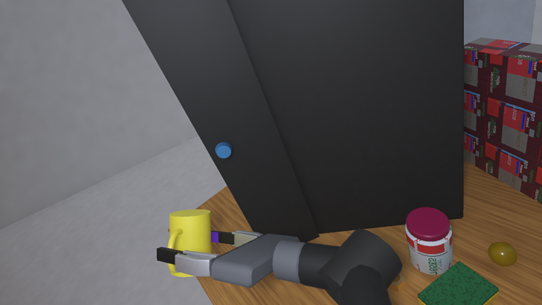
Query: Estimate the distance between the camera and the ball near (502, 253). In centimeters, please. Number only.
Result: 47.0
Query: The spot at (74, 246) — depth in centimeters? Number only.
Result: 218.3
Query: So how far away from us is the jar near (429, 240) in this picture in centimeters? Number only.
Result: 46.5
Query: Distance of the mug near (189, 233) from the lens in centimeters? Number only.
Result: 48.5
